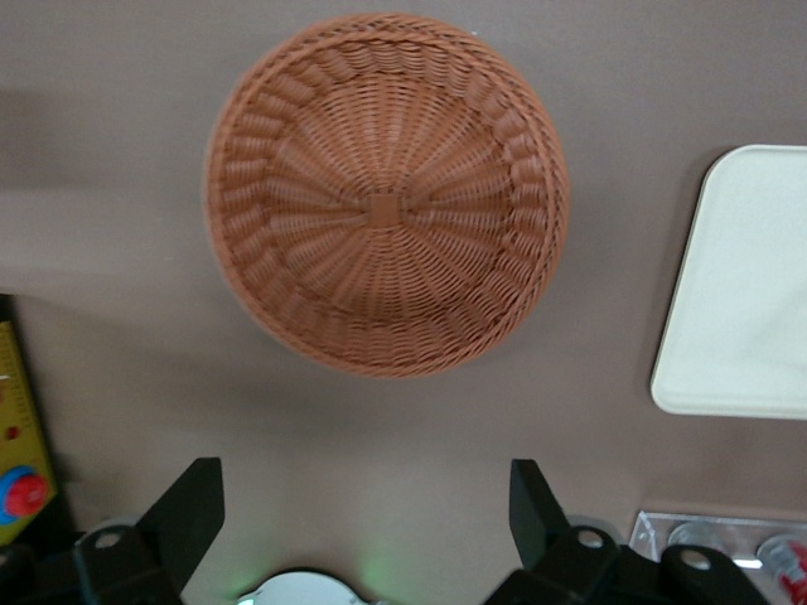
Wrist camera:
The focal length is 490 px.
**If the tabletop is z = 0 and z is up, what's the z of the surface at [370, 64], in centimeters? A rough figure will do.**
3

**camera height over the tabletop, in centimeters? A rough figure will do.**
45

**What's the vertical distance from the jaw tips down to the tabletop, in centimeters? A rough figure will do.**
32

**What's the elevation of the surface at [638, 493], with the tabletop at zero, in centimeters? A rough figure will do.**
0

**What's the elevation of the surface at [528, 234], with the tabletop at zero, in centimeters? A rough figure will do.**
4

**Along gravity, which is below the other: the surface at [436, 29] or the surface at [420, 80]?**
surface at [420, 80]

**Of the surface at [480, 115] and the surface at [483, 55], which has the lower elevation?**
surface at [480, 115]

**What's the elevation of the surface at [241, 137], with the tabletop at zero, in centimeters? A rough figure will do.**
4

